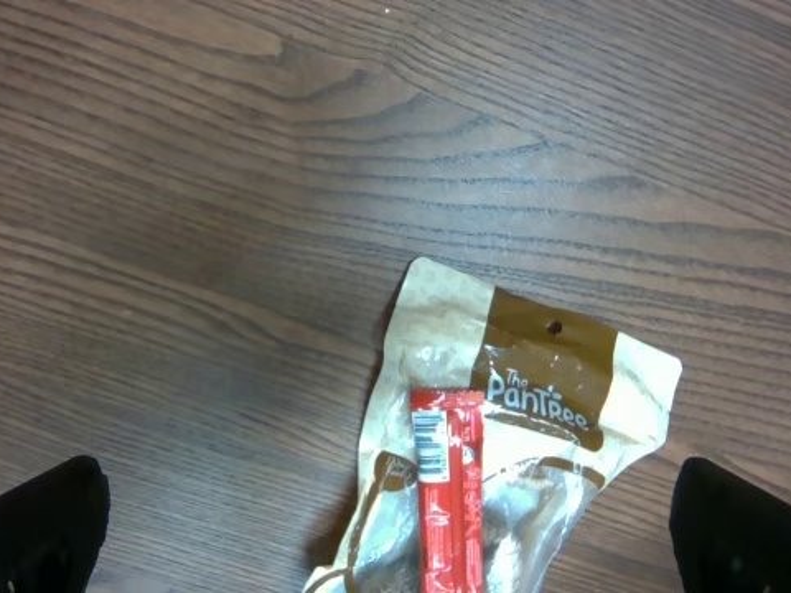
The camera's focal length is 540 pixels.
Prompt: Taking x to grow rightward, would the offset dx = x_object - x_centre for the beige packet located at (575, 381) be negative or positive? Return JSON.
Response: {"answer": "positive"}

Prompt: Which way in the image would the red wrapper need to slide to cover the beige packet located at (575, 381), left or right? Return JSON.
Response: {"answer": "right"}

